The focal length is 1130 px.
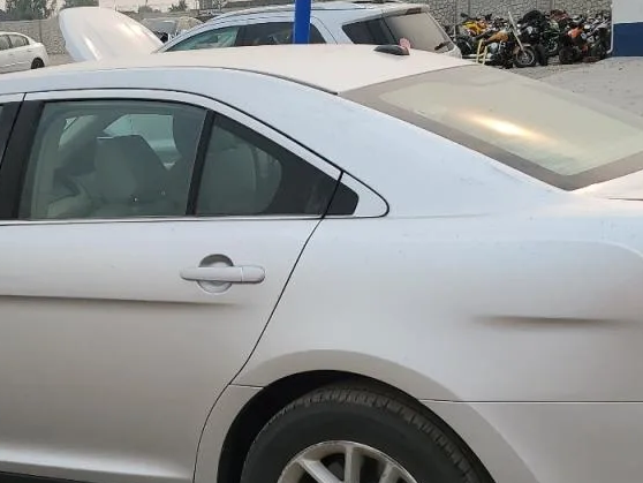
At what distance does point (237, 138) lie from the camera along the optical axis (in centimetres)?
315

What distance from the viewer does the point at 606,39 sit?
2835 cm

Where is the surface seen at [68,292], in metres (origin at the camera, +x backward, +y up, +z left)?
(-3.20, -0.14, 0.72)

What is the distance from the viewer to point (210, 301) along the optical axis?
9.80 ft

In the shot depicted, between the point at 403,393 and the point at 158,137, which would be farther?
the point at 158,137

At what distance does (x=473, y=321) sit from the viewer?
266cm

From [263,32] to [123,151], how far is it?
864 cm

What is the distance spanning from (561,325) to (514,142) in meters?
0.65

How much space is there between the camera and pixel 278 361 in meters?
2.89

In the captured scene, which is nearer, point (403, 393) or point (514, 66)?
point (403, 393)

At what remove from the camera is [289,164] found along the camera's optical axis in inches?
119

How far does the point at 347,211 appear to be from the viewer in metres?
2.91

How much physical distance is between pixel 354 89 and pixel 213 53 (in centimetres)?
58

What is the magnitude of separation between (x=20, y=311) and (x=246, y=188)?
80cm

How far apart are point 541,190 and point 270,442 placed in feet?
3.07

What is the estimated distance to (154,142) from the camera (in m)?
3.31

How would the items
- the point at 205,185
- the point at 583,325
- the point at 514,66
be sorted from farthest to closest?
the point at 514,66
the point at 205,185
the point at 583,325

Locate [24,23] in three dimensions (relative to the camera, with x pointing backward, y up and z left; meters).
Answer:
(-50.82, 9.70, 13.27)

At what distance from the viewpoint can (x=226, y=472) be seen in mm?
3099

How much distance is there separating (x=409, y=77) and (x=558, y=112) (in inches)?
18.3

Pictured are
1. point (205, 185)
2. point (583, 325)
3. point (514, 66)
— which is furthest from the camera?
point (514, 66)

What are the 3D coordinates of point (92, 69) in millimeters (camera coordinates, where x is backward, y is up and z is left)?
(-3595, 541, 724)

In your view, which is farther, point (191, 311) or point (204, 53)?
point (204, 53)
